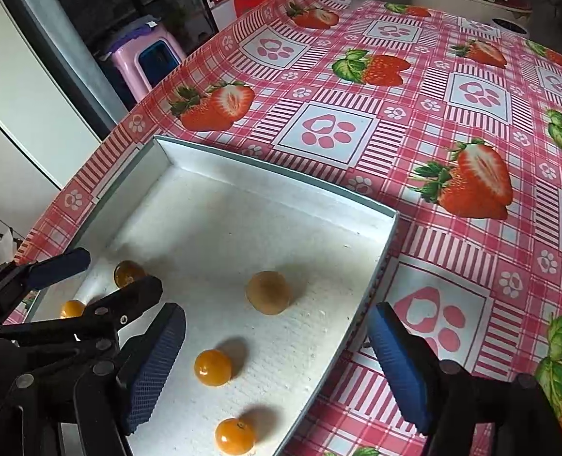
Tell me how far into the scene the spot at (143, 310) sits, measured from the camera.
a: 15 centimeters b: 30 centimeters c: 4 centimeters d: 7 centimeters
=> a
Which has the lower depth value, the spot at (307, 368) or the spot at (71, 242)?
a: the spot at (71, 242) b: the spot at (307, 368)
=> b
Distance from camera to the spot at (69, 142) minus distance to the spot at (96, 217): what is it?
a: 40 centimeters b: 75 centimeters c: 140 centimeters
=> b
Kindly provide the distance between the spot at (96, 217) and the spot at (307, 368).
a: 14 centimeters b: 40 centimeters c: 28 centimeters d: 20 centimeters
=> d
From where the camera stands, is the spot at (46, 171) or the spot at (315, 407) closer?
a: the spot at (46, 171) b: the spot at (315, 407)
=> b
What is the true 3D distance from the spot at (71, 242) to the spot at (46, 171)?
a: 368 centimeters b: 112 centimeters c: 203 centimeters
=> b
